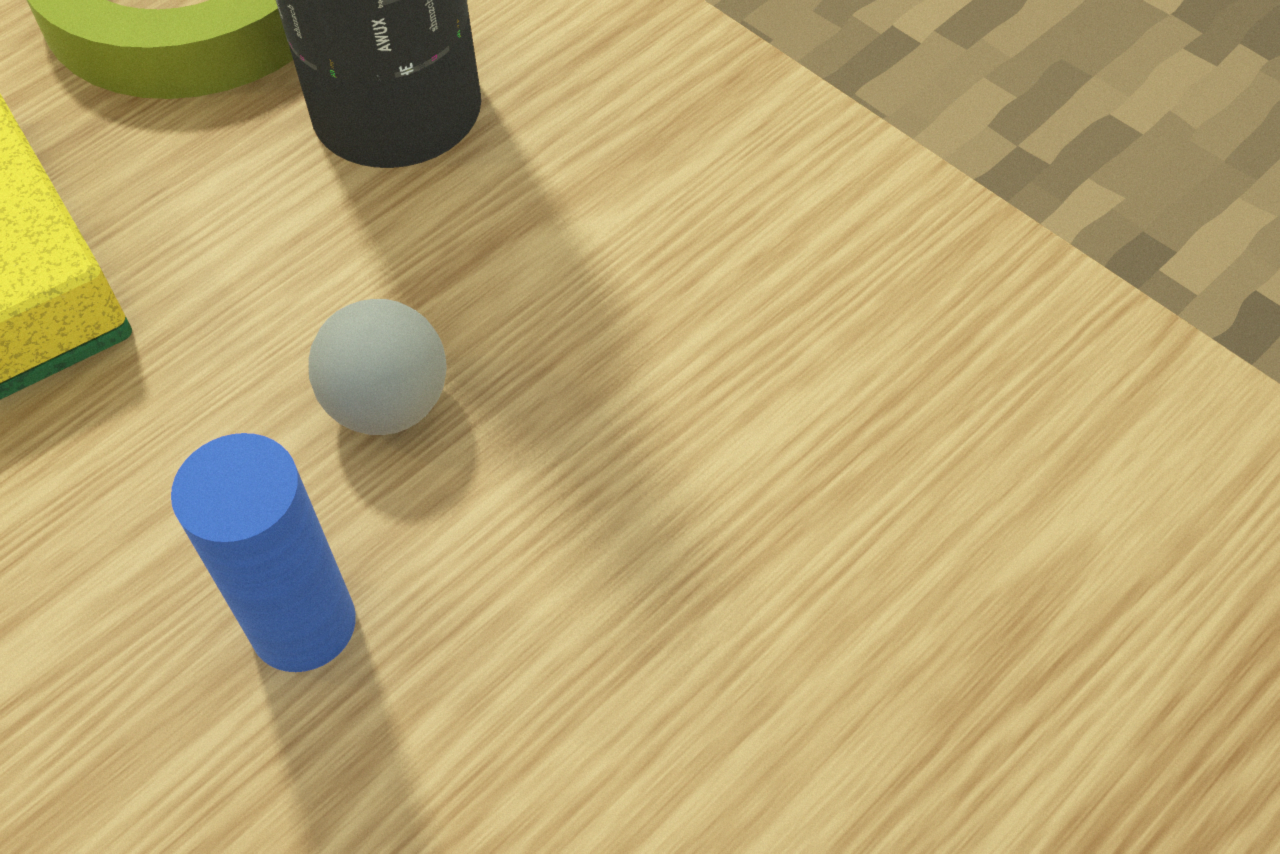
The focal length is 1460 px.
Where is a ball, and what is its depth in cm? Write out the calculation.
Position in the image: (377, 366)
Opposite edges: (308, 367), (446, 367)
Span in the image = 446 - 308 = 138 px
True span ≈ 3.9 cm
Depth = focal length * true span / span in the image = 1460 * 3.9 / 138 = 41.3 cm
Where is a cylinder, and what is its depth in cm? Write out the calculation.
Position in the image: (265, 549)
Opposite edges: (215, 583), (319, 522)
Span in the image = sqrt((319 - 215)^2 + (583 - 522)^2) = 121 px
True span ≈ 2.9 cm
Depth = focal length * true span / span in the image = 1460 * 2.9 / 121 = 35.0 cm
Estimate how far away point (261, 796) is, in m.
0.379
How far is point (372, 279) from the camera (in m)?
0.470
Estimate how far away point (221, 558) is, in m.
0.342
